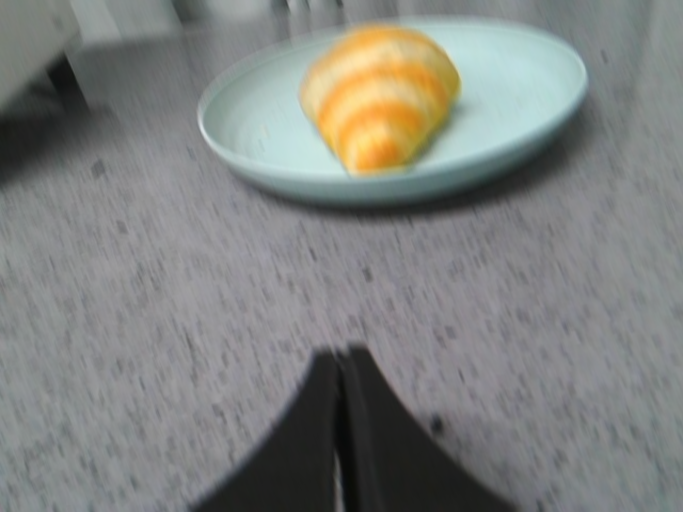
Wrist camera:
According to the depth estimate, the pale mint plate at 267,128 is 31cm from the camera.
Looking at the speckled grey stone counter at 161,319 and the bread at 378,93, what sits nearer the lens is the speckled grey stone counter.
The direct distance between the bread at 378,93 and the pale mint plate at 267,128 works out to 9cm.
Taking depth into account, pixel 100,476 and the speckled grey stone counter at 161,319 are 6cm apart.
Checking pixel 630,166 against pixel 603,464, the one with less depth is pixel 603,464.
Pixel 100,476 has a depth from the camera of 15cm.
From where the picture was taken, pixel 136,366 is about 18cm away.
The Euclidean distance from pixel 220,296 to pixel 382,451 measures 14cm.
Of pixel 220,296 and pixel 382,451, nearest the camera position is pixel 382,451.
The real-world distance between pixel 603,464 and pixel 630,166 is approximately 15cm.
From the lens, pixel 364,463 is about 7cm away.
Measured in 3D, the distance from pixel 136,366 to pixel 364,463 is 13cm.
